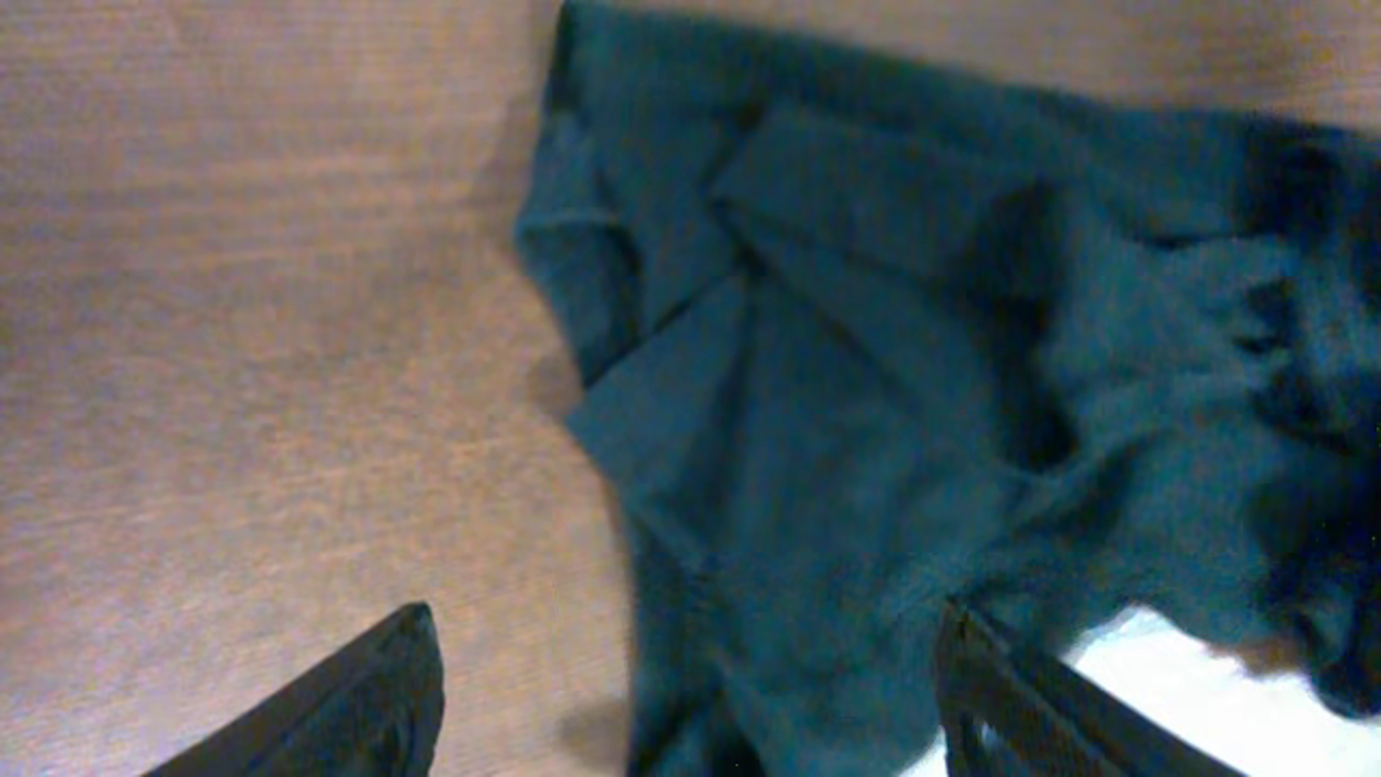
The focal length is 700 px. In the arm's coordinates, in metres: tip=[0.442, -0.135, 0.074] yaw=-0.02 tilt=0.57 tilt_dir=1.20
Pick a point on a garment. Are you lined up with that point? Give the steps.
Garment: at (965, 309)
Where the gripper would land: (616, 546)
Gap right in the picture ~ 0.085 m
Gap up in the picture ~ 0.061 m
Picture right, in the arm's axes = (cos(yaw), sin(yaw)) = (cos(-0.02), sin(-0.02)) = (1.000, -0.020)
Picture up, in the arm's axes = (-sin(yaw), cos(yaw)) = (0.020, 1.000)
Move = gap right * picture right + gap up * picture up = 0.085 * (1.000, -0.020) + 0.061 * (0.020, 1.000) = (0.086, 0.059) m
New position = tip + move = (0.442, -0.135) + (0.086, 0.059) = (0.528, -0.076) m
Distance to move = sqrt(0.086**2 + 0.059**2) = 0.104 m
Lined up (within 0.02 m)? 0.104 >= 0.02, so no
